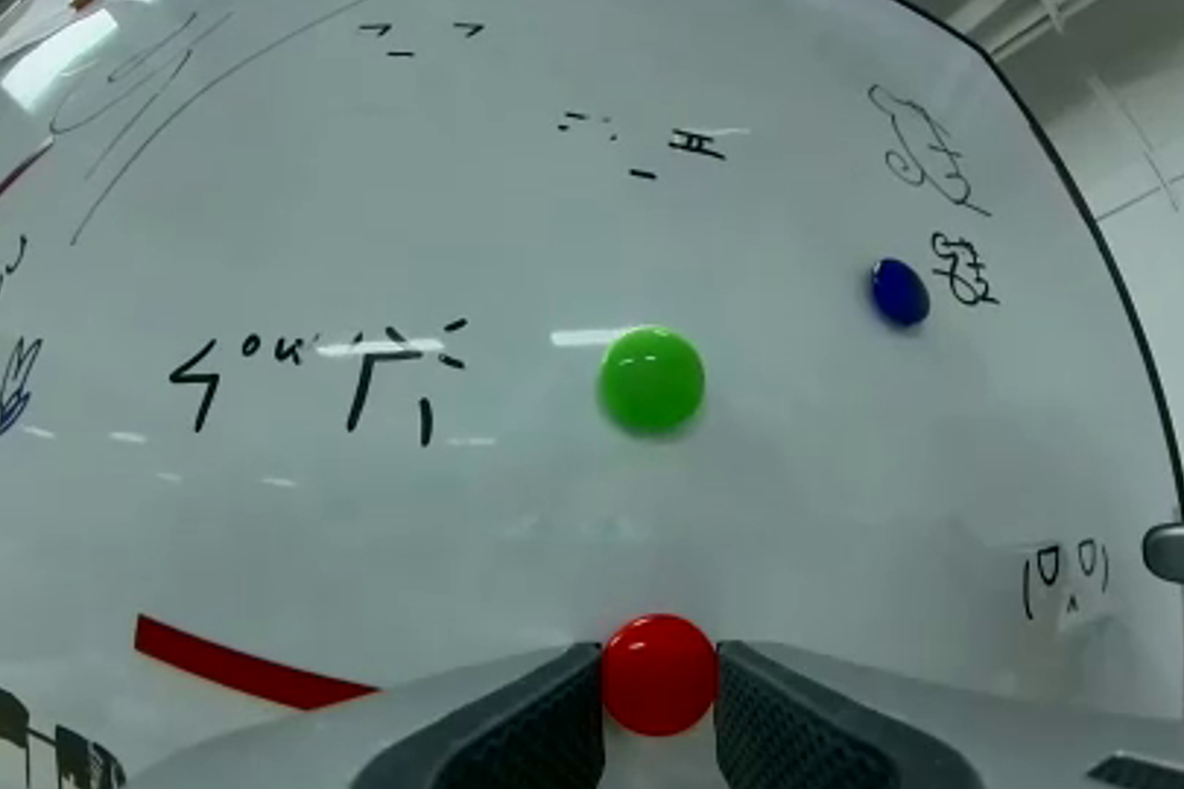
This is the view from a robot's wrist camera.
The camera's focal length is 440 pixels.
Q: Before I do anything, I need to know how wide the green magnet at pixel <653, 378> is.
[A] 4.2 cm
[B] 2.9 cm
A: B
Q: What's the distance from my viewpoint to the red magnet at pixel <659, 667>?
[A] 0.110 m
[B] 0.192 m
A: A
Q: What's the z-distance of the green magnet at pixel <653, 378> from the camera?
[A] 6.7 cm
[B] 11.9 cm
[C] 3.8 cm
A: B
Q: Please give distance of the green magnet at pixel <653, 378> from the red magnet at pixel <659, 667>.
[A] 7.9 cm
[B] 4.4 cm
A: A
